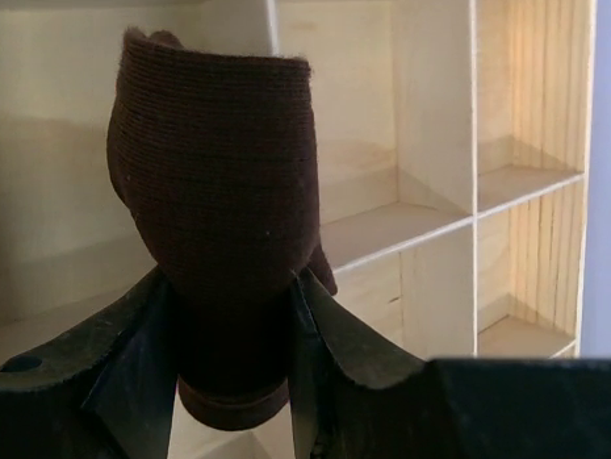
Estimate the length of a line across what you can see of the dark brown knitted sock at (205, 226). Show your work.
Actual size ≈ 4.0 cm
Edges: (140, 234), (318, 213)
Size in pixels = √((318 - 140)² + (234 - 213)²) = 179 px
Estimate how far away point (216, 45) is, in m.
0.20
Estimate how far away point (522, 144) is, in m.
0.32
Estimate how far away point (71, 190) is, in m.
0.18
